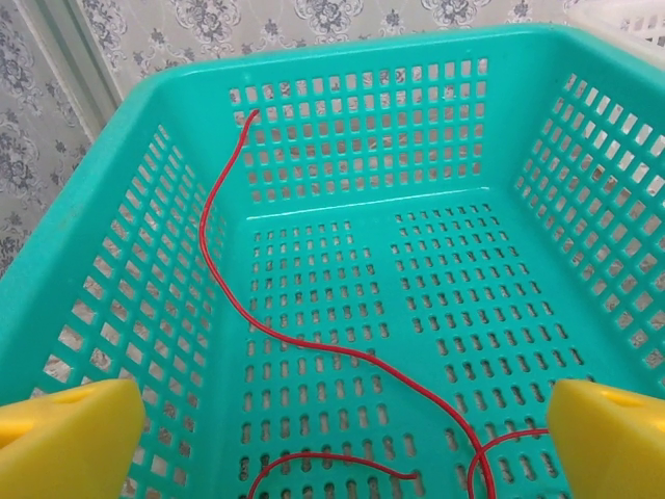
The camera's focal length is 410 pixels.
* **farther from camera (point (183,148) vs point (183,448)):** point (183,148)
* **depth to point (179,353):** 7.0 in
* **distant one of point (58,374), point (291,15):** point (291,15)
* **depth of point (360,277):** 9.7 in
